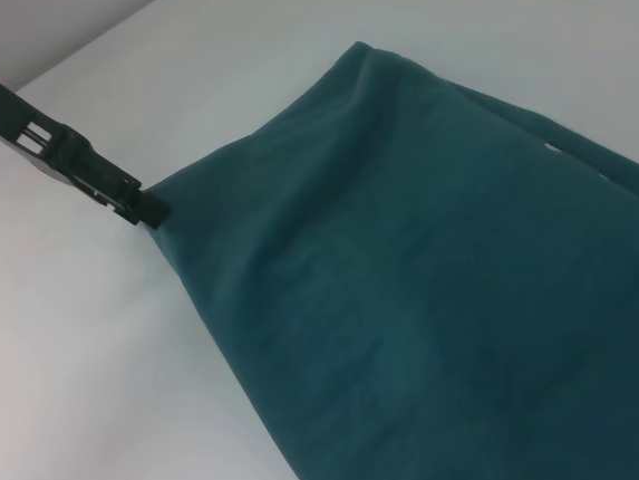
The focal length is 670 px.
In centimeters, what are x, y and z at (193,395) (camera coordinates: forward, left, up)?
(37.7, 7.0, -8.6)

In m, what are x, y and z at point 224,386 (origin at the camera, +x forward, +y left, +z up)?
(0.373, 0.052, -0.081)

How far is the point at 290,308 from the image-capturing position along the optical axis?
39.2cm

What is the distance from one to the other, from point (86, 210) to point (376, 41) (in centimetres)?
26.2

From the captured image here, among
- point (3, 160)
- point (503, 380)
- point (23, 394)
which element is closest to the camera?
point (503, 380)

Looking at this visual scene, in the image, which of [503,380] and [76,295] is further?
[76,295]

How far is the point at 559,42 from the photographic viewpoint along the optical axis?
0.47 meters

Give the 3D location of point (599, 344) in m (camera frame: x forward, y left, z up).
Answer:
(0.318, -0.131, -0.049)

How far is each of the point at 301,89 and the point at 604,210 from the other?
25.8 cm

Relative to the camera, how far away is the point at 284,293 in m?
0.40

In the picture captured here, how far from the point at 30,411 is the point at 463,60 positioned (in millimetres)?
368

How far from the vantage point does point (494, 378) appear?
0.32 metres

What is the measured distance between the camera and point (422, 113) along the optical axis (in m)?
0.46

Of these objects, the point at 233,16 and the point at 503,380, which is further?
the point at 233,16

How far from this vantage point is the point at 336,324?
1.227 feet

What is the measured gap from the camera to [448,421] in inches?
12.49

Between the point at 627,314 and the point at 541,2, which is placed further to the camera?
the point at 541,2

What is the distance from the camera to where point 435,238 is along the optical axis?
1.274ft

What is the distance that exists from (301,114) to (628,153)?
222mm

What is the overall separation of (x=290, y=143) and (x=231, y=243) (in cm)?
8.9

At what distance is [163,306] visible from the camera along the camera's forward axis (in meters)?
0.43

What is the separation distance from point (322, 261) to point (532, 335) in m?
0.13

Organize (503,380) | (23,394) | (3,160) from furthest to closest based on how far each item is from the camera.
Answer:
(3,160)
(23,394)
(503,380)
